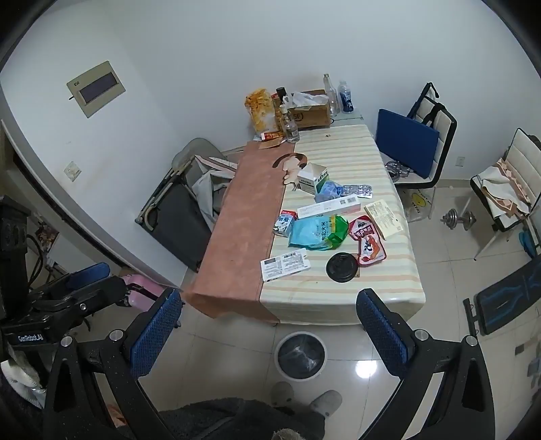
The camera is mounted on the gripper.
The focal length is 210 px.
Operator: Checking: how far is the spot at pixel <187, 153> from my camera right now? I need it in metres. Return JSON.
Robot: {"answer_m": 1.454}
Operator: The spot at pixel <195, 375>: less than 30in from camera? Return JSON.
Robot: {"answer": false}
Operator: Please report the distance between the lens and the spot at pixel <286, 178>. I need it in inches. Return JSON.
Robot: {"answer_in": 34.9}
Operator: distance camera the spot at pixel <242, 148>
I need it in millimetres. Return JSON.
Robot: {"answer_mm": 1558}
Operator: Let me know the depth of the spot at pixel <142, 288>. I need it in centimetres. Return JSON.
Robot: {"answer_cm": 118.7}
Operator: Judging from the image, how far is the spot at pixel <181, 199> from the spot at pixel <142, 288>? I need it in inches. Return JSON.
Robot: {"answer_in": 27.1}
